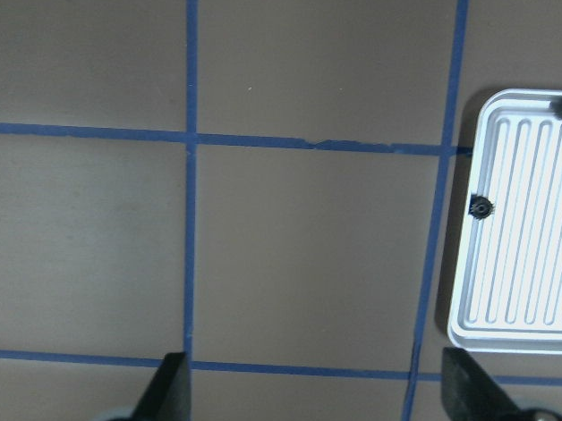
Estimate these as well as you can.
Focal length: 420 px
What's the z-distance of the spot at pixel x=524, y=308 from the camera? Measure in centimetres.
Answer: 42.9 centimetres
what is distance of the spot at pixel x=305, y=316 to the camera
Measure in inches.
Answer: 17.1 inches
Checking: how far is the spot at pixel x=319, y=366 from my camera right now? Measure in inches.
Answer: 17.7 inches
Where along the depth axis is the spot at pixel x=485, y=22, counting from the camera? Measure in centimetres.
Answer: 36.7 centimetres
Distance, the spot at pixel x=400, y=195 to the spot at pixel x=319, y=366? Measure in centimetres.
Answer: 20.4 centimetres
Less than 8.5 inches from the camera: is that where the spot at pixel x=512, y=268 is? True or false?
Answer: false
